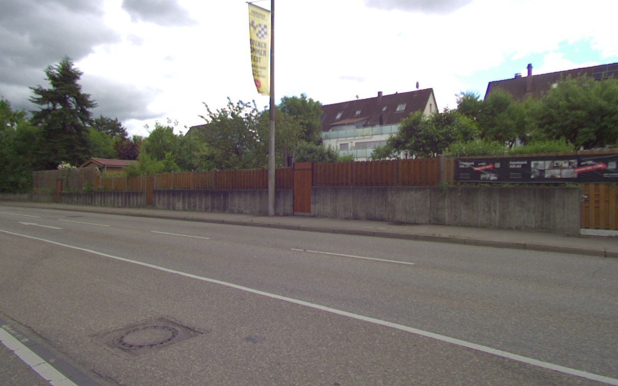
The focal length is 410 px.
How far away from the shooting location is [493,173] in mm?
12698

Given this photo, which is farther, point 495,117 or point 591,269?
point 495,117

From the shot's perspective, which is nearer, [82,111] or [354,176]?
[354,176]

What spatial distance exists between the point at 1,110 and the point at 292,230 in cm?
4722

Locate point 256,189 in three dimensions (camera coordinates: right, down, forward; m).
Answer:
(-2.44, -0.17, 18.97)

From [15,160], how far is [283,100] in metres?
28.2

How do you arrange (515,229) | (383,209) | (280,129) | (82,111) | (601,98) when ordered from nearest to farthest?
1. (515,229)
2. (383,209)
3. (601,98)
4. (280,129)
5. (82,111)

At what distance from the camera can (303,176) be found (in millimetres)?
17092

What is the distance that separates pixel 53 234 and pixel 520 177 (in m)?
14.2

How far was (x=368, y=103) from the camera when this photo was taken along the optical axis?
184ft

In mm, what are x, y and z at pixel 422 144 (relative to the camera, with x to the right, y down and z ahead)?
(5648, -2365, 20798)

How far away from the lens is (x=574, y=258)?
8.22 metres

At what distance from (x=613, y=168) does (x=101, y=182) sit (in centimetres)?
2866

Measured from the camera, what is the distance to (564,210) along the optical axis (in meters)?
11.4

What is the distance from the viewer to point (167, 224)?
16.0 meters

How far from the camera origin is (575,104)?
20238 mm

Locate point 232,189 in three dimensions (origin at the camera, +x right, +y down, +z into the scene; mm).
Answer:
(-3793, -165, 19992)

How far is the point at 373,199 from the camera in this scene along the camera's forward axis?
49.0 feet

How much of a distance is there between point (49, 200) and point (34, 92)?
10.4 meters

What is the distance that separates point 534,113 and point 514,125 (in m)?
3.07

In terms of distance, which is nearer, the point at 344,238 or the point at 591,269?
the point at 591,269

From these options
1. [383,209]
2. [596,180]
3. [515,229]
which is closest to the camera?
[596,180]

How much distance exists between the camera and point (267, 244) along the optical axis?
33.1 feet
